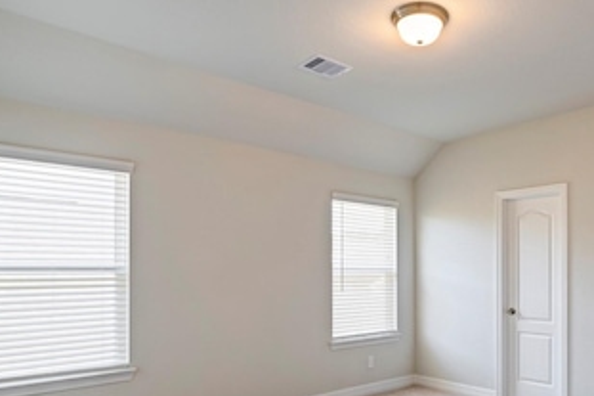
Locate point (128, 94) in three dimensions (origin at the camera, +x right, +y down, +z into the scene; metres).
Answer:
(-1.11, -0.69, 4.12)

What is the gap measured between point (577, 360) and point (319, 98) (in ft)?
10.7

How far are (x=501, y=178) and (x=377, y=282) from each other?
1771 mm

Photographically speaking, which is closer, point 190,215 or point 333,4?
point 333,4

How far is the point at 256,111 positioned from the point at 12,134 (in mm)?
1665

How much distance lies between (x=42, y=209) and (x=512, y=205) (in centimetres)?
399

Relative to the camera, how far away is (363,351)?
5339 mm

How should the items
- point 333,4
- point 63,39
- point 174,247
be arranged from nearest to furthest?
point 333,4 < point 63,39 < point 174,247

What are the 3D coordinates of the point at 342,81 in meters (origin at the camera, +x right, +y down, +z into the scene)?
(0.40, -0.89, 4.12)

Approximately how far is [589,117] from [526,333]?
2.15 meters

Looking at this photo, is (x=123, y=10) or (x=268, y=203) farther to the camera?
(x=268, y=203)

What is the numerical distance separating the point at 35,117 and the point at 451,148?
12.4 ft

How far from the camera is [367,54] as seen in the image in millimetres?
3627

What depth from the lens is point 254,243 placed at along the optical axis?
4.80m

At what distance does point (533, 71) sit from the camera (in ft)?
11.9

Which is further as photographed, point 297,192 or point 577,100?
point 297,192

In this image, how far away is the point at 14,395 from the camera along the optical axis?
3.67m

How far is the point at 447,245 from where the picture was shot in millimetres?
5483

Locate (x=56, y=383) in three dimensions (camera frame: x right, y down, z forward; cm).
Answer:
(-159, 130, 380)

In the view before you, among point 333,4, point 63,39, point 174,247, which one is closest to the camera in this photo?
point 333,4

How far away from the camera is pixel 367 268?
18.2ft

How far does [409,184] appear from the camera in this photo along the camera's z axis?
19.5ft

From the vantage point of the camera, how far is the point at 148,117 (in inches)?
171
